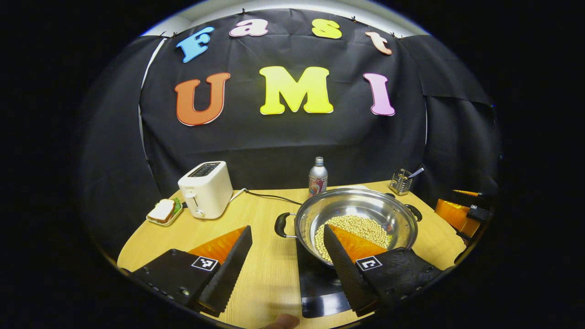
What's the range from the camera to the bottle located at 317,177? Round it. Roughly 44 cm
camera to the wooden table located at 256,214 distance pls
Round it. Roughly 45 cm
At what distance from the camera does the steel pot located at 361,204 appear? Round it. Roughly 35 cm
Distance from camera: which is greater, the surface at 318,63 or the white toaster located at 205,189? The surface at 318,63
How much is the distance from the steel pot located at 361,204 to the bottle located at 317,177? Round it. Roughly 16 cm
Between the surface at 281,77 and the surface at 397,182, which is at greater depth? The surface at 281,77
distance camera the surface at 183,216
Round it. Roughly 40 cm
